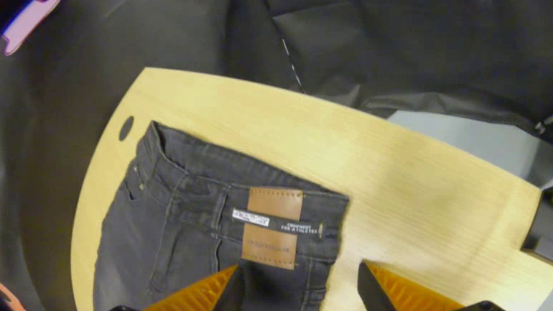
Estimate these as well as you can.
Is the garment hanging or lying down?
It is lying down on the wooden surface.
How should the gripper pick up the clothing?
Pinch a fold of the fabric firmly and lift it slowly.
For this photo, is the jeans at (197,228) or the spot at (188,53) closer to the camera?
The jeans at (197,228).
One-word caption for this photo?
Jeans
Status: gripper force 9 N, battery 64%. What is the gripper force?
The gripper force is 9 N.
